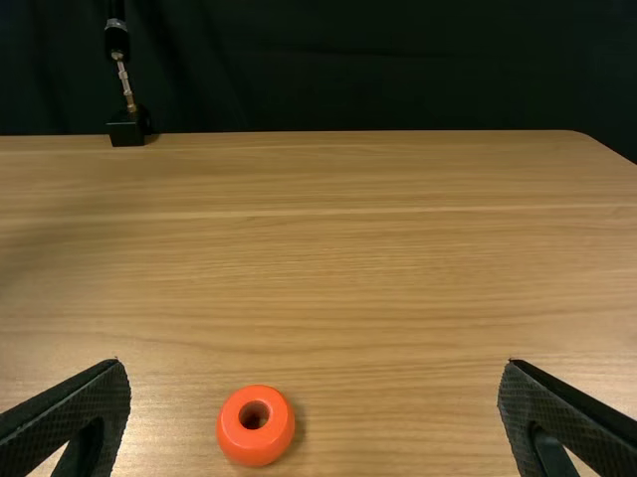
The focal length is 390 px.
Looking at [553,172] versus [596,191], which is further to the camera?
[553,172]

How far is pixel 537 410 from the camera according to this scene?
3.07 inches

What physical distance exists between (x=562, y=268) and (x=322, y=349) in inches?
9.27

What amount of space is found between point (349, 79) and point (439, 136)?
0.619 ft

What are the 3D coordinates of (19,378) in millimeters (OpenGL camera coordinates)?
(-195, -92, -254)

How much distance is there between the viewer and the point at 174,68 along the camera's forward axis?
65.7 cm

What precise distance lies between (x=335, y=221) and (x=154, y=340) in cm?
20.8

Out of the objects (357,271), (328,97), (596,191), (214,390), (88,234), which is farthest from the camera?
(328,97)

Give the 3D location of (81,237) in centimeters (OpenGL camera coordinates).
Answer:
(-22.9, 0.3, -38.0)

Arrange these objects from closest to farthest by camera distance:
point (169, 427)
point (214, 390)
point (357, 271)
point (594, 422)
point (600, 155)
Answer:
point (594, 422) < point (169, 427) < point (214, 390) < point (357, 271) < point (600, 155)

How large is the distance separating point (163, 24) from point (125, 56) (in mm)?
127

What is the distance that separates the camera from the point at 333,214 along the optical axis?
0.415 m

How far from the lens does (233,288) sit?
32.3 centimetres

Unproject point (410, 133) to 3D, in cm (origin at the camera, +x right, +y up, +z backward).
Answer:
(15.2, 16.5, -59.7)

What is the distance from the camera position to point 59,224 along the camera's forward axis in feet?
1.308

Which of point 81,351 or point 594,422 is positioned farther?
point 81,351

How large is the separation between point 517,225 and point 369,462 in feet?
0.972

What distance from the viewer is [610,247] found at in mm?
370

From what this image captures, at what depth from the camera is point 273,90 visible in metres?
0.672

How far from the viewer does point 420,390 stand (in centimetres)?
24.9

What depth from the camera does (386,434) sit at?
0.226m

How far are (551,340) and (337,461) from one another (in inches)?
7.18

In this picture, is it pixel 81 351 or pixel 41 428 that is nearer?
pixel 41 428
